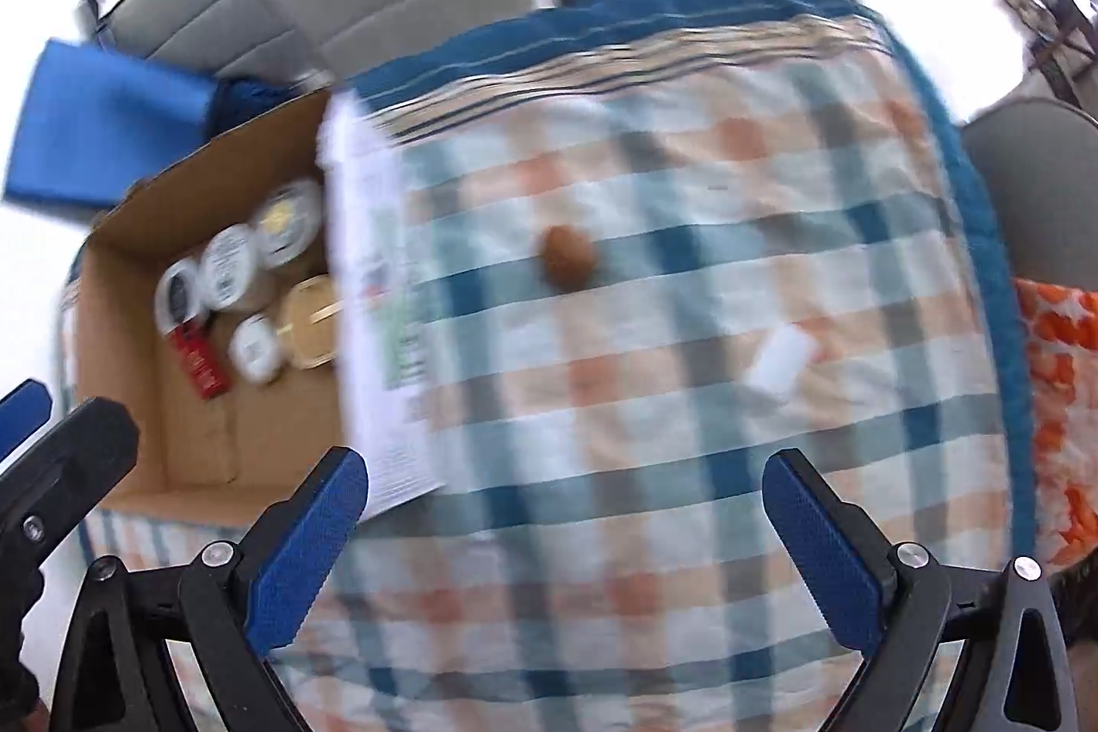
Prompt: The brown ball — how wide is it in reality?
Response: 3.4 centimeters.

Prompt: Which one is deeper in the image, the box or the checked cloth?
Response: The box.

